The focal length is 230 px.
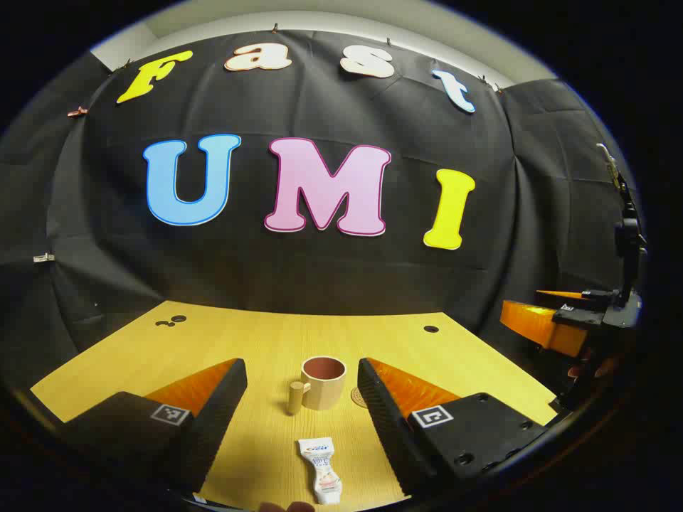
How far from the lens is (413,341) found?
0.61 m

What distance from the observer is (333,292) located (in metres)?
0.73

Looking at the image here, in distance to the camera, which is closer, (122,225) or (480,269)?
(122,225)

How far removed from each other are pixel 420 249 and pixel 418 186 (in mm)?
228

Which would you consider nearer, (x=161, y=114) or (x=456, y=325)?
(x=161, y=114)

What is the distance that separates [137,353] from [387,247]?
779mm

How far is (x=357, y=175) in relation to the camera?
62.8 cm

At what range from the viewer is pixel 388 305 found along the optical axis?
77.5cm

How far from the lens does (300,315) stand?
0.73 metres

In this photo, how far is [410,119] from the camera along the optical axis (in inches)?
23.36

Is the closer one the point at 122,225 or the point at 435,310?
the point at 122,225

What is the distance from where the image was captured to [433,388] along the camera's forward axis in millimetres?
94

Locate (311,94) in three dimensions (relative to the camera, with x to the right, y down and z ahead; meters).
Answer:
(-0.062, -0.558, 0.526)

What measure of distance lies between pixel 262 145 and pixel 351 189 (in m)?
0.30

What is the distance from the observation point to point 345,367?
0.34 metres

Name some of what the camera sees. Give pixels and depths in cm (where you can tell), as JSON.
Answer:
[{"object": "toothpaste tube", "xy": [321, 469]}, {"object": "yellow wooden desktop", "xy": [277, 341], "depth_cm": 54.4}, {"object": "cup", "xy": [323, 382], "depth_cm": 30.4}, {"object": "bench", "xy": [249, 341], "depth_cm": 51.5}]

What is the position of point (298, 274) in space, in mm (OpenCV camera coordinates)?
(-133, 64, 693)

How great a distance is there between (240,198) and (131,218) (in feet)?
1.32
